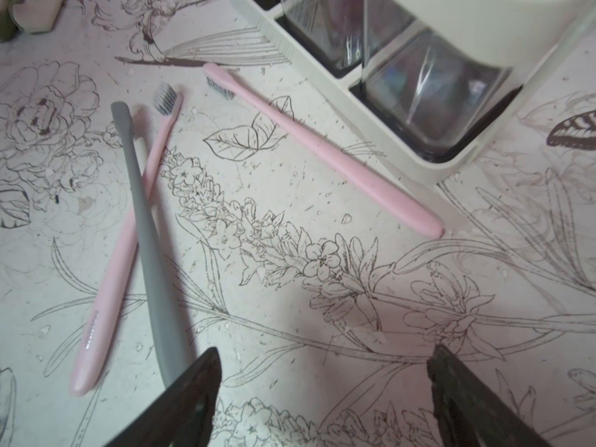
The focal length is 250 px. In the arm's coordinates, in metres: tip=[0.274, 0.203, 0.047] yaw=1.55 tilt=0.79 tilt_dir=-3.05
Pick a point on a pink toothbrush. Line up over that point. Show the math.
Pink toothbrush: at (384, 193)
Going straight down, the gripper lands at: (334, 348)
Error right in the image ≈ 0.030 m
Error up in the image ≈ 0.080 m
Image right, in the arm's axes = (cos(yaw), sin(yaw)) = (cos(1.55), sin(1.55)) = (0.021, 1.000)
Image up, in the arm's axes = (-sin(yaw), cos(yaw)) = (-1.000, 0.021)
Move = error right × image right + error up × image up = 0.030 × (0.021, 1.000) + 0.080 × (-1.000, 0.021) = (-0.079, 0.032) m
Target = tip + move = (0.274, 0.203) + (-0.079, 0.032) = (0.195, 0.235) m
Distance to move = √((-0.079)² + 0.032²) = 0.085 m
Already lined up (within 0.02 m)? 0.085 ≥ 0.02, so no
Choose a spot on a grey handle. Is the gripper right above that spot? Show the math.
Grey handle: at (173, 349)
Going straight down, the gripper lands at: (334, 348)
Error right in the image ≈ -0.087 m
Error up in the image ≈ -0.002 m
Image right, in the arm's axes = (cos(yaw), sin(yaw)) = (cos(1.55), sin(1.55)) = (0.021, 1.000)
Image up, in the arm's axes = (-sin(yaw), cos(yaw)) = (-1.000, 0.021)
Move = error right × image right + error up × image up = -0.087 × (0.021, 1.000) + (-0.002) × (-1.000, 0.021) = (0.000, -0.087) m
Target = tip + move = (0.274, 0.203) + (0.000, -0.087) = (0.274, 0.116) m
Distance to move = √(0.000² + (-0.087)²) = 0.087 m
Lined up (within 0.02 m)? 0.087 ≥ 0.02, so no
